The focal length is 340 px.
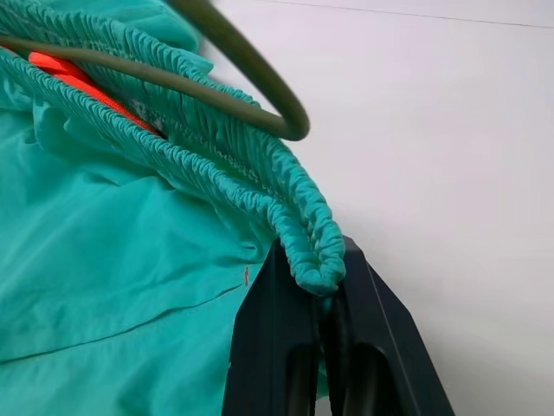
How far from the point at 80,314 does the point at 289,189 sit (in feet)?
0.34

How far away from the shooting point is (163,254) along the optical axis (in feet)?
0.42

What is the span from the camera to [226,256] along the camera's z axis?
12.1 cm

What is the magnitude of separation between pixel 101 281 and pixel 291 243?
98mm

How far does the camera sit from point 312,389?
0.199 feet

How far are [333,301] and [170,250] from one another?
0.08m

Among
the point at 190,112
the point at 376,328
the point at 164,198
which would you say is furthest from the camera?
the point at 164,198

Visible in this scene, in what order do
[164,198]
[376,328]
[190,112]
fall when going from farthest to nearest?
[164,198] → [190,112] → [376,328]

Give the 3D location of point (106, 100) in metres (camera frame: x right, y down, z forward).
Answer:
(-0.060, -0.038, 0.122)

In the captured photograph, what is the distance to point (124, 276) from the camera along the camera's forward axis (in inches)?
5.18

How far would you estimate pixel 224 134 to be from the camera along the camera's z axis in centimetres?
9.1

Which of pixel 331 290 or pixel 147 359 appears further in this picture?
pixel 147 359

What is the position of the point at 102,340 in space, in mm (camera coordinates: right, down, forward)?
(-62, 48, 122)

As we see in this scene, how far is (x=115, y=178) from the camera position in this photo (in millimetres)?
146

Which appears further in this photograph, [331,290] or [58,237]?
[58,237]

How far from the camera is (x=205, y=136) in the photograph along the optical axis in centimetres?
10.0

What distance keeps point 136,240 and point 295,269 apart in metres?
0.09

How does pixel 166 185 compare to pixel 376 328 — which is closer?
pixel 376 328

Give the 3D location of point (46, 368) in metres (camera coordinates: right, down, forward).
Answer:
(-0.083, 0.059, 0.122)

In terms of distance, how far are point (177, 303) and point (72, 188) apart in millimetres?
80

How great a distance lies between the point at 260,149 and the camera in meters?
0.08

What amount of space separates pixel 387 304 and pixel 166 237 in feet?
0.30

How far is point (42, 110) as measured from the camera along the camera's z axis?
14.5cm
